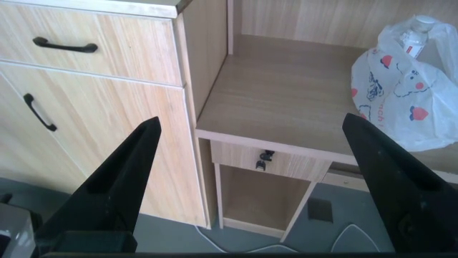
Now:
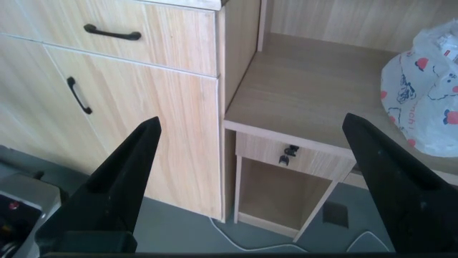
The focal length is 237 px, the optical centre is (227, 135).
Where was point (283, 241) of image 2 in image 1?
[270, 243]
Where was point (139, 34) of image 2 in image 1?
[95, 46]
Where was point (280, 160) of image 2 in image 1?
[257, 166]
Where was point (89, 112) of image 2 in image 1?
[54, 129]
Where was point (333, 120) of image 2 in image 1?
[307, 121]
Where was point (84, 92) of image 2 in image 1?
[45, 109]
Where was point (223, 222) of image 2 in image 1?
[209, 229]
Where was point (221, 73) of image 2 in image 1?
[187, 82]
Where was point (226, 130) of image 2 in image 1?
[200, 139]
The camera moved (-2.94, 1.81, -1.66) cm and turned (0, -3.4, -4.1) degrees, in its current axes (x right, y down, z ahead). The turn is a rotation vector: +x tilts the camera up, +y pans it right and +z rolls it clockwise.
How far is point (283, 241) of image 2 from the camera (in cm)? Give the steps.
In image 1: (270, 243)
Lens distortion: small
With the camera's turn undone = (270, 243) rotated by (0, 3.4, 4.1) degrees = (277, 248)
Shift in y = 248 - 241 = 7 px, too small to triangulate
Depth by eye ~ 100.2 cm
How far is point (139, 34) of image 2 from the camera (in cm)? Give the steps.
In image 1: (95, 46)
Lens distortion: small
With the camera's turn undone = (95, 46) rotated by (0, 3.4, 4.1) degrees = (119, 40)
Shift in x = 119 - 139 = -20 px
Pixels from centre = 119 - 227 = -108 px
Depth = (focal length * move right - pixels from centre * move ahead) / shift = (237 * (-2.94) - (-108) * (-1.66)) / (-20) = (-696.78 - 179.28) / (-20) = -876.06 / (-20) = 43.8 cm
